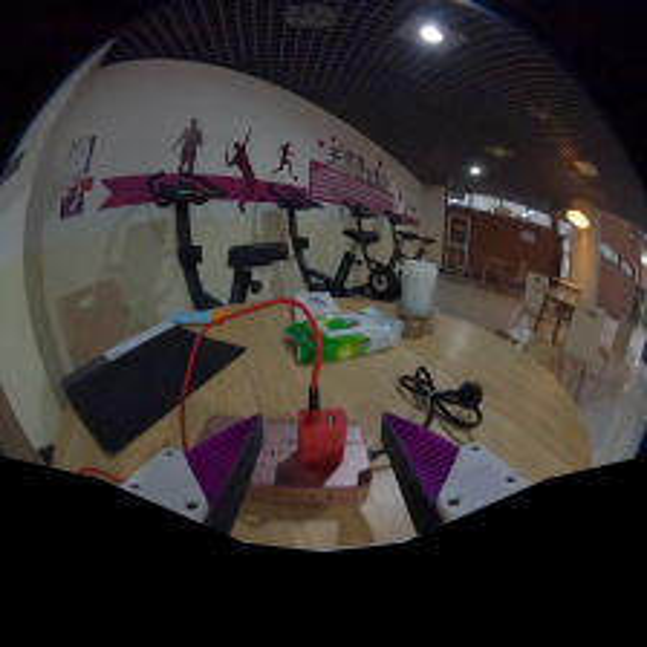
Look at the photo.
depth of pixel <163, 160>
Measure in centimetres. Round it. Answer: The z-distance from the camera to pixel <163, 160> is 122 cm.
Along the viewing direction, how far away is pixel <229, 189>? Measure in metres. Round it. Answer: Measured from the camera, pixel <229, 189> is 1.79 m away.
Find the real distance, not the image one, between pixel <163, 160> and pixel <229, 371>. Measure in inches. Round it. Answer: The direct distance between pixel <163, 160> and pixel <229, 371> works out to 71 in.
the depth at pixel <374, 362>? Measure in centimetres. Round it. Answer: Looking through the camera, pixel <374, 362> is about 42 cm away.
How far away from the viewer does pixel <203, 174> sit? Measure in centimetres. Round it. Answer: Measured from the camera, pixel <203, 174> is 155 cm away.
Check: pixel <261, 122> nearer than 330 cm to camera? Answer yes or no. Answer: Yes
